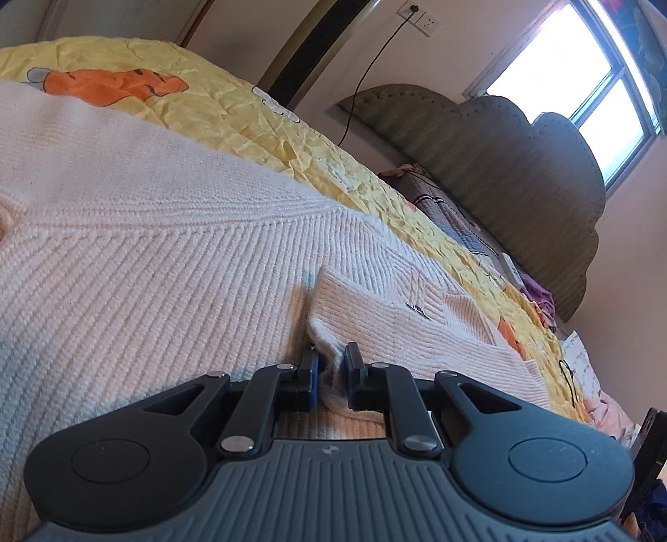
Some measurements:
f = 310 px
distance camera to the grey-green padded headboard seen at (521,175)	124cm
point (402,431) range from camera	6cm
